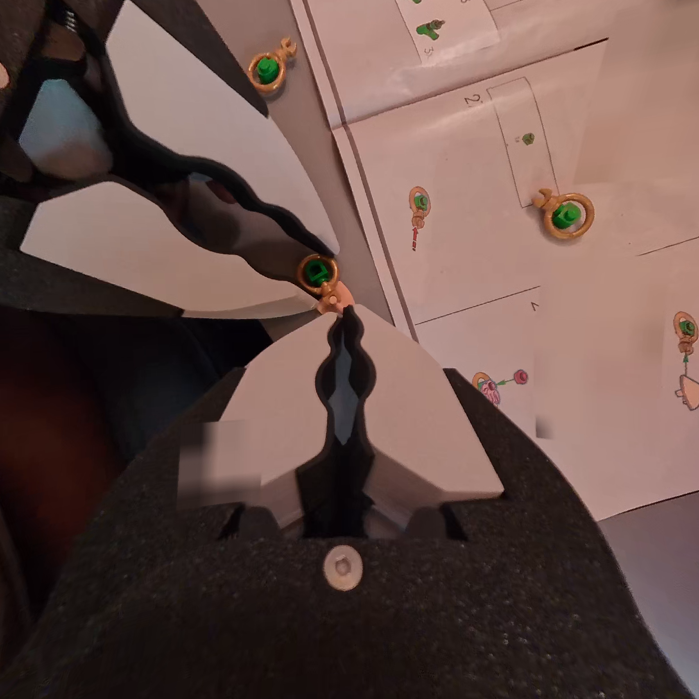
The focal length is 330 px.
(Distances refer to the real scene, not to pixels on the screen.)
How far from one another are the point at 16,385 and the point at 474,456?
0.675 feet

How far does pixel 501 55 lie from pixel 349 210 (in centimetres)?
10.0

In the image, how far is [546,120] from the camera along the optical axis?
0.474 ft

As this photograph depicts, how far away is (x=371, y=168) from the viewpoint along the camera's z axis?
149mm

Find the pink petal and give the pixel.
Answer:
(344, 297)

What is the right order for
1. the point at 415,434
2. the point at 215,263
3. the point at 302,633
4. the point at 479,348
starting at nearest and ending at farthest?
the point at 302,633
the point at 415,434
the point at 215,263
the point at 479,348

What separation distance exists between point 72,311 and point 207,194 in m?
0.09

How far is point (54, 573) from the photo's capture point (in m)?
0.15

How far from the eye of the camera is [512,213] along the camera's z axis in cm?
14.6

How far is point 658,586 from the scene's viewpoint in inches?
5.36

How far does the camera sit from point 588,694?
1.58 inches

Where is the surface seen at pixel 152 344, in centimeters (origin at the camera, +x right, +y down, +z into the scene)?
(-13.5, -0.4, 22.6)

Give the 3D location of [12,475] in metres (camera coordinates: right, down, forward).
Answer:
(-0.149, 0.055, 0.147)

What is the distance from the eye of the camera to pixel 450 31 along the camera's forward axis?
0.494ft

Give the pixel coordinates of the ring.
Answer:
[317,274]

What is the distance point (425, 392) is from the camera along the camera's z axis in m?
0.09

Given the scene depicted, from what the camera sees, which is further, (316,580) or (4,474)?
(4,474)

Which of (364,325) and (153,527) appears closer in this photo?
(153,527)

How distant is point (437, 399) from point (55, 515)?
18.3cm
